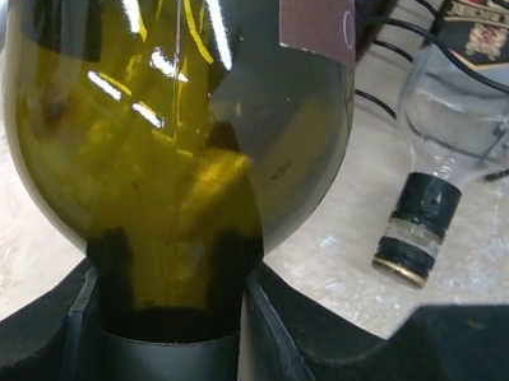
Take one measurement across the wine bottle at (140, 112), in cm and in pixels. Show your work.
Real size ≈ 6.8 cm
Edges: (5, 112), (351, 112)
Size in pixels = 351 - 5 = 346 px
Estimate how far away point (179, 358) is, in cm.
10.1
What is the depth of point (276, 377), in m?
0.070
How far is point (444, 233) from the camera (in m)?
0.284
